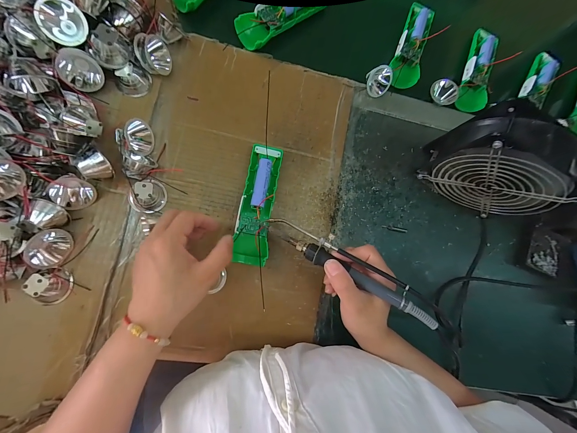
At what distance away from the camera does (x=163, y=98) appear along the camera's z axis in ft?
1.07

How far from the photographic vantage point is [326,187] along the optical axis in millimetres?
358

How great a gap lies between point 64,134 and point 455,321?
52.9cm

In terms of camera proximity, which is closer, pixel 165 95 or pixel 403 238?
pixel 165 95

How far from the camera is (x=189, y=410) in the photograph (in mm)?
209

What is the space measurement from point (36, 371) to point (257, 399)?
0.25m

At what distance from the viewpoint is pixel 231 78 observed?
0.35m

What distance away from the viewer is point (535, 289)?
0.37 metres

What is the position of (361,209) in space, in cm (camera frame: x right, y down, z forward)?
(10.9, -1.0, 37.0)

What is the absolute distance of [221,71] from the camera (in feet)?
1.14

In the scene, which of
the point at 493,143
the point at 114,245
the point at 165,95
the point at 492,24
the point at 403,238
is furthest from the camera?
the point at 492,24

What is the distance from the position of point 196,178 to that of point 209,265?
14.4 cm

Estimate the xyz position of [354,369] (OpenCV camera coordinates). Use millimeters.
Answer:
(63, 144, 233)

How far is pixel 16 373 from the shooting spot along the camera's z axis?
0.854 feet

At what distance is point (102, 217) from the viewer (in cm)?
29.8

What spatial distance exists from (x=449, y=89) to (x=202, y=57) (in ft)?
1.18

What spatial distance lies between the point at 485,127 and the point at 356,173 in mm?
156

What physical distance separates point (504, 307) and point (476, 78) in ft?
1.13

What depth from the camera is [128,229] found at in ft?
1.01

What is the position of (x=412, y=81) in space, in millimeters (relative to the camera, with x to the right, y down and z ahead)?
(188, -204, 372)

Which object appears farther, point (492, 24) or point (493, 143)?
point (492, 24)

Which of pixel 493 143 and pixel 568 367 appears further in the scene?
pixel 568 367

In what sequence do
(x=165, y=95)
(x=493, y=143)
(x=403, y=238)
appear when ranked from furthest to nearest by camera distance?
(x=403, y=238)
(x=165, y=95)
(x=493, y=143)
